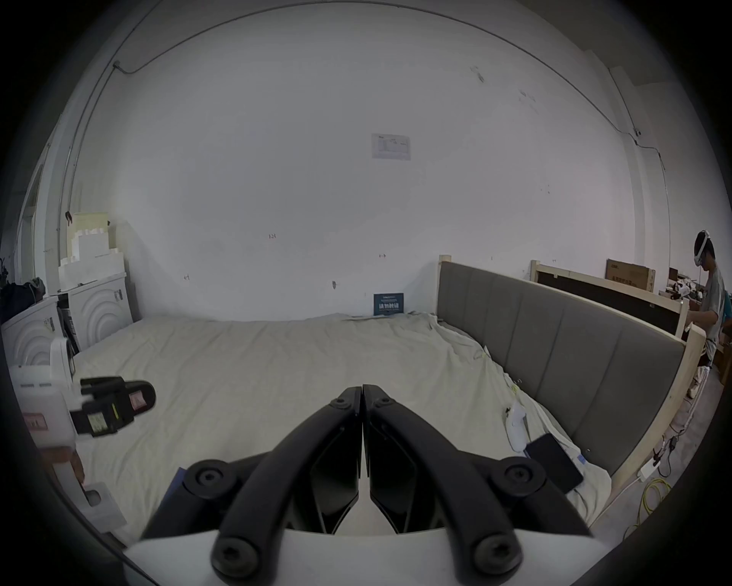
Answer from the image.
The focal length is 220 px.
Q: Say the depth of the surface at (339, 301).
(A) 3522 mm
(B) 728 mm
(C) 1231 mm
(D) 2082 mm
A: C
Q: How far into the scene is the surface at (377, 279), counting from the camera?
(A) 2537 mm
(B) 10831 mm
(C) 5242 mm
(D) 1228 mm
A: D
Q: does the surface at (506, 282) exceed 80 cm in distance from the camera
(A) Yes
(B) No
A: B
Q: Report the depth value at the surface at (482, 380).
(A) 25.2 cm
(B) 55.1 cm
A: B
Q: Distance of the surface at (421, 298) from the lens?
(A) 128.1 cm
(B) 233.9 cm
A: A
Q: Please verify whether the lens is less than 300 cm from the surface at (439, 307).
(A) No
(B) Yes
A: B
